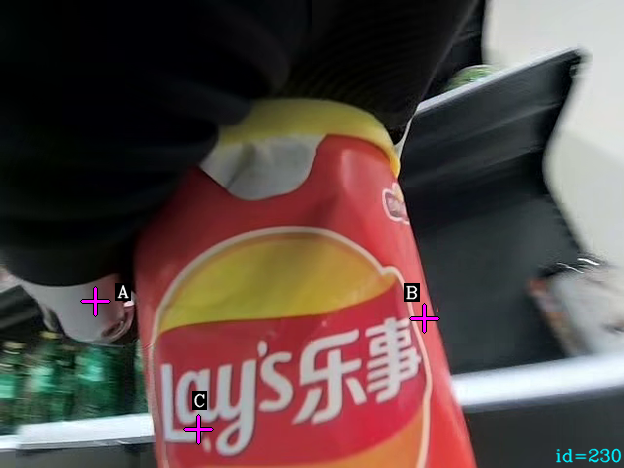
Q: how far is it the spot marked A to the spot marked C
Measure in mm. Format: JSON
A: {"estimate_mm": 54}
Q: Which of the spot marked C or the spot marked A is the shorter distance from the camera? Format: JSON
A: {"estimate": "spot marked C"}
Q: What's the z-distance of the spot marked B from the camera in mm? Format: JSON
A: {"estimate_mm": 79}
